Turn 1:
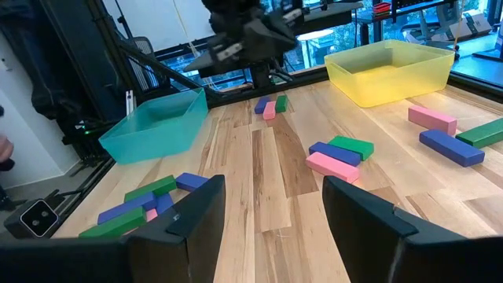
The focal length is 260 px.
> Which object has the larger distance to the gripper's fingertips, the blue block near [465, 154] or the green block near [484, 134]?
The green block
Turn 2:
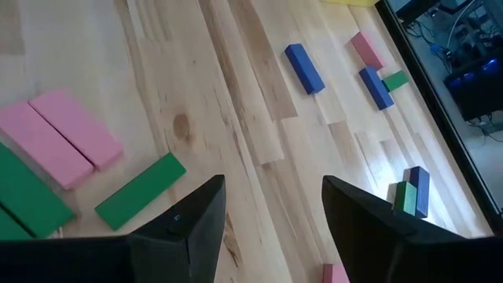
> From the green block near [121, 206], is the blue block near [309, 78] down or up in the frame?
Up
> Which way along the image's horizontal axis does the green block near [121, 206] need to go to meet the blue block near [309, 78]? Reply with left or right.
Right
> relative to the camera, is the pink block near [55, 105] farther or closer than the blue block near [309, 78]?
Closer
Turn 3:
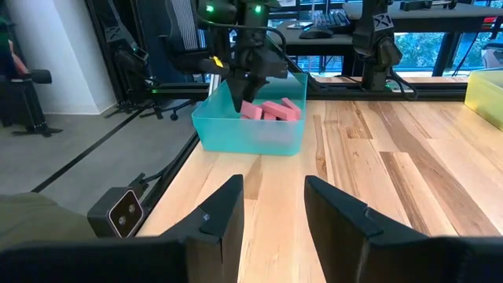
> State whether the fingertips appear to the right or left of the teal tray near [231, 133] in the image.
Right
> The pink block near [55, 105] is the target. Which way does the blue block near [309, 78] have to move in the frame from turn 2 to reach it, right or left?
Left
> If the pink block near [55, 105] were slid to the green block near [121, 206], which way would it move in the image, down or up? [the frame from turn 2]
Down
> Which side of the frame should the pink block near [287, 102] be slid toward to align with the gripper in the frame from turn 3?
Left
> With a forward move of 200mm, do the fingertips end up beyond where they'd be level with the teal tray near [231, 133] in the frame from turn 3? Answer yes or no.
No
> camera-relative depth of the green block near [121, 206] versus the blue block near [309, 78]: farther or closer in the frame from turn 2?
Closer
